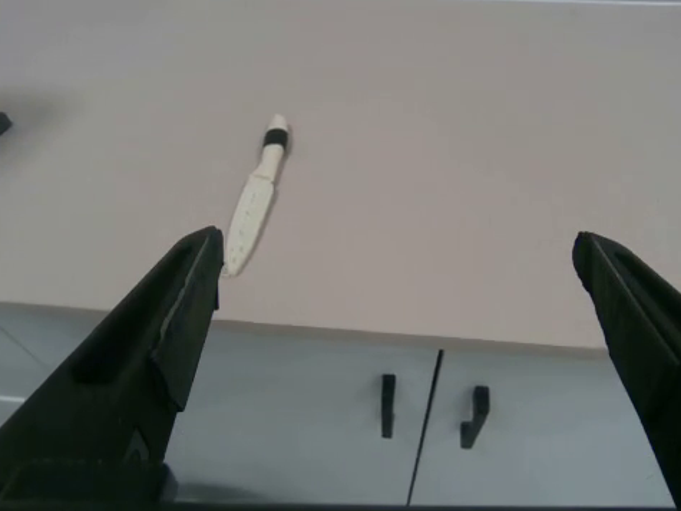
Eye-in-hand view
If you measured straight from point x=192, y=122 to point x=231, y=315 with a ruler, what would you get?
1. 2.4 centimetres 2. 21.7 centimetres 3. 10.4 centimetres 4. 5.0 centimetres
2.
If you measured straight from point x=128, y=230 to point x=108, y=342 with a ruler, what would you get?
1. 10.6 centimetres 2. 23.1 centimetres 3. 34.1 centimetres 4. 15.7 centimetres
3.
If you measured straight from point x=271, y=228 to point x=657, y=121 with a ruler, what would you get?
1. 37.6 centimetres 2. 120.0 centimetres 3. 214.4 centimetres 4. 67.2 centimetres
1.
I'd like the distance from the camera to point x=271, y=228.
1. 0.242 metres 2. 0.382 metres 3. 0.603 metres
2.
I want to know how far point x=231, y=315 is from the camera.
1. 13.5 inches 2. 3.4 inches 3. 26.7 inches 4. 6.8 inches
1.
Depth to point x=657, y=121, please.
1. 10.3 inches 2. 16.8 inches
2.
